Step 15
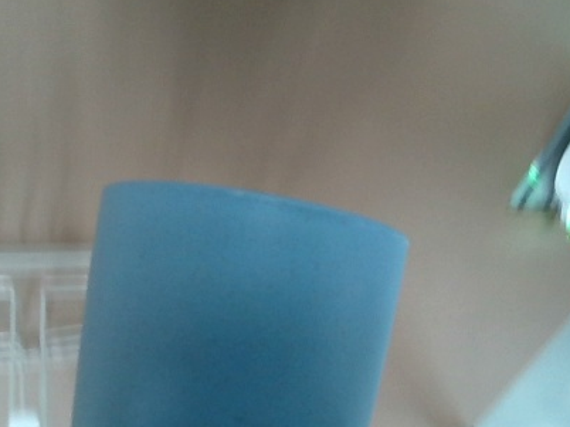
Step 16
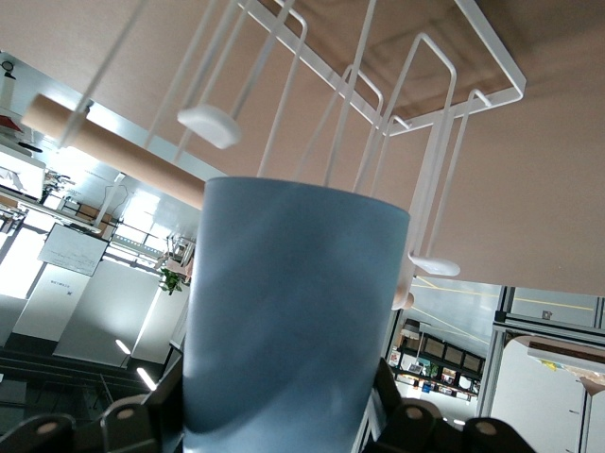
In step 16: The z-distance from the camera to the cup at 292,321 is 10.3 centimetres.
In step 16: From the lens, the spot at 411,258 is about 21.7 centimetres away.
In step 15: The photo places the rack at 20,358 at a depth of 51.6 centimetres.
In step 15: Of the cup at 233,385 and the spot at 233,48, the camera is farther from the spot at 233,48.
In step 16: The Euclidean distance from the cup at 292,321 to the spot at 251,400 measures 2.6 centimetres.
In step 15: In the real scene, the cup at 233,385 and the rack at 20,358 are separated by 50.0 centimetres, point to point.
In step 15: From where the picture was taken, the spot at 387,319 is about 12.0 centimetres away.
